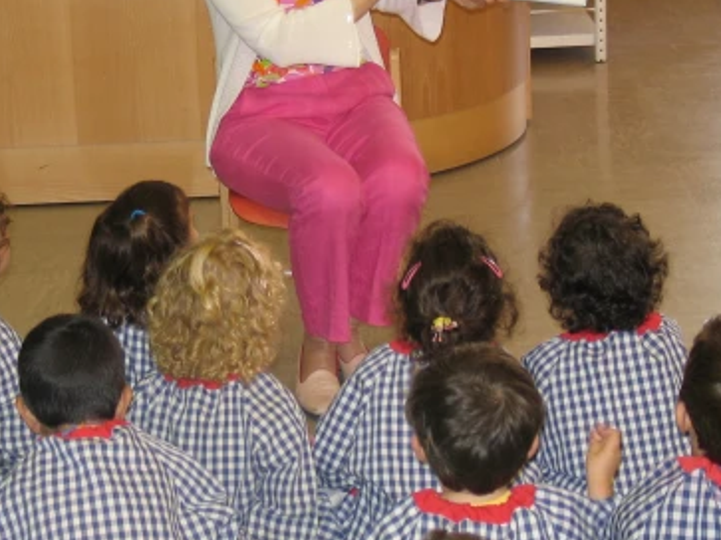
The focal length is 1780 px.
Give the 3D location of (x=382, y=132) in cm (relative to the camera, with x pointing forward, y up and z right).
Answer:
(355, 28, 4)

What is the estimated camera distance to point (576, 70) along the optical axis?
6124 millimetres

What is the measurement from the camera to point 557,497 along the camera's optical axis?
234 cm

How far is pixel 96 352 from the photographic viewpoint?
2335 mm

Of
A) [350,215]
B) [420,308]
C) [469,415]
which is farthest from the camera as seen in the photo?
[350,215]

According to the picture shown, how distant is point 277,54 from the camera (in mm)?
3474

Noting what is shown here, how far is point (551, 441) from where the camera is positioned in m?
2.81

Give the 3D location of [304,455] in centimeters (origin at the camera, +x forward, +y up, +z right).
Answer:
(279, -29, -9)

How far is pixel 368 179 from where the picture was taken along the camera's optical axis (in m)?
3.45

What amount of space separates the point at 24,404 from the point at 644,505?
2.70ft

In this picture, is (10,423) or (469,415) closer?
(469,415)

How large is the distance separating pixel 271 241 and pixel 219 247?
6.28 feet

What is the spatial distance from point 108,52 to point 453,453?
2.83 meters

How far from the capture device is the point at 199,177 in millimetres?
4877

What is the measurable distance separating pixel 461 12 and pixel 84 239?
122cm

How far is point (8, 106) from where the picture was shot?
4.80 m

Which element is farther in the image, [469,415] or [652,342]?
[652,342]

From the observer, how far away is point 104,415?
234cm

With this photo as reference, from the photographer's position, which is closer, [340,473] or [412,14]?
[340,473]

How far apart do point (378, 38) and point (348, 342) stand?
2.48 feet

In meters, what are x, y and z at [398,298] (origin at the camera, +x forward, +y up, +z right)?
(2.74, -0.04, 0.06)

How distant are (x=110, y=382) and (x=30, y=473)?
0.16 m

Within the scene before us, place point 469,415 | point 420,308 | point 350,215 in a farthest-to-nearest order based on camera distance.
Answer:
point 350,215 → point 420,308 → point 469,415
